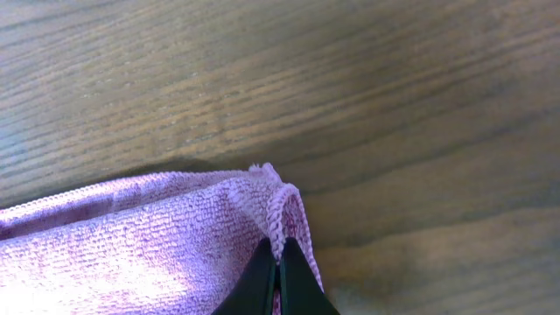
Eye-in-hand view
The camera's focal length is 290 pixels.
<question>Give the pixel coordinates of the cloth.</question>
<answer>(150, 236)</answer>
